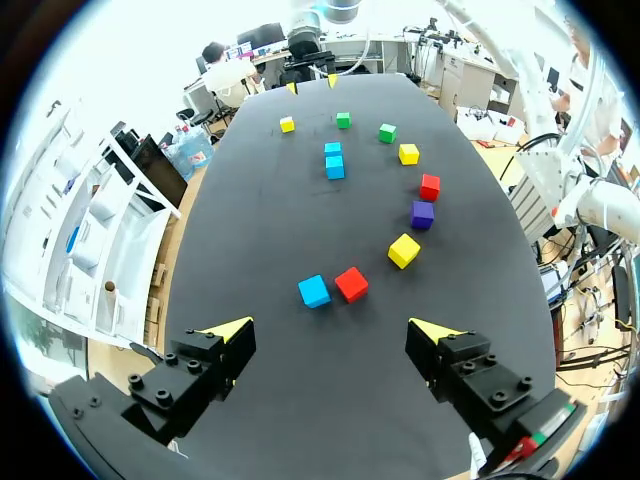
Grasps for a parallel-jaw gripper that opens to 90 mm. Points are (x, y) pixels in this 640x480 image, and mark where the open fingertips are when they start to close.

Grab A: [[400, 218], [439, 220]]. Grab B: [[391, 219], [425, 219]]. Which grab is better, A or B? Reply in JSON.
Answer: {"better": "A", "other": "finger_hits_object"}

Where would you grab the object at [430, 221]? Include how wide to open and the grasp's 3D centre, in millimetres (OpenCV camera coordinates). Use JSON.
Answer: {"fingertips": [[403, 216], [436, 220]], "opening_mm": 53, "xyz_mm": [140, -41, 304]}

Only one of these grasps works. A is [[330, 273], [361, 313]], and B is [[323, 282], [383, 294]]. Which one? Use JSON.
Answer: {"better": "A", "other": "blocked"}

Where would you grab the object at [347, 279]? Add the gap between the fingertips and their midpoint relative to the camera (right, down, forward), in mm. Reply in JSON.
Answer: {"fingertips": [[337, 272], [367, 304]], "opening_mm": 59, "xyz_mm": [29, 56, 270]}

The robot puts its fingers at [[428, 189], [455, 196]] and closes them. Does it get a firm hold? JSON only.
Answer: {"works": false, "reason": "finger_hits_object"}

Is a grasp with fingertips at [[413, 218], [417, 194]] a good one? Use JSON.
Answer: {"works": false, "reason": "finger_hits_object"}

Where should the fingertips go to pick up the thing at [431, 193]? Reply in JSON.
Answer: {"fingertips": [[414, 187], [442, 194]]}

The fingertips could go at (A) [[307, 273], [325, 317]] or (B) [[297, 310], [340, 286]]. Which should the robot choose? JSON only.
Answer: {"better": "A", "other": "blocked"}

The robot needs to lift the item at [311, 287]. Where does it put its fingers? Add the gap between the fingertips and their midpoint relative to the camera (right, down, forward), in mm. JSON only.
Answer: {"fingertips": [[302, 319], [329, 270]], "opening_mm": 76, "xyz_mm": [-18, 65, 273]}

